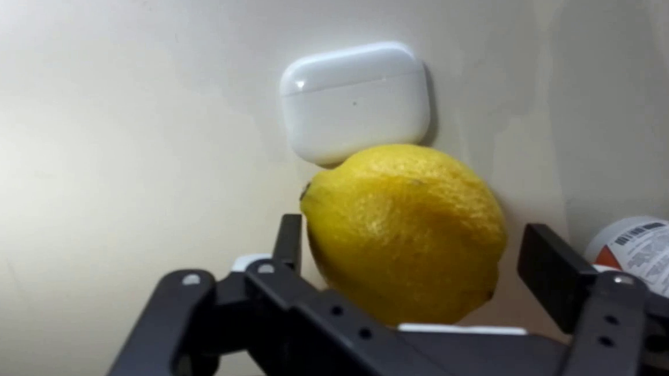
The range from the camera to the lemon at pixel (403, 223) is 13.6 cm.
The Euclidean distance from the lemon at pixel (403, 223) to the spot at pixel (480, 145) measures 7.1 cm.
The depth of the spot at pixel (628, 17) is 17.5 cm.
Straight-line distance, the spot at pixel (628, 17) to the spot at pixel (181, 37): 18.9 cm.
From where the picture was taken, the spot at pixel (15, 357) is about 21.0 cm away.
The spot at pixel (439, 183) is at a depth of 13.9 cm.
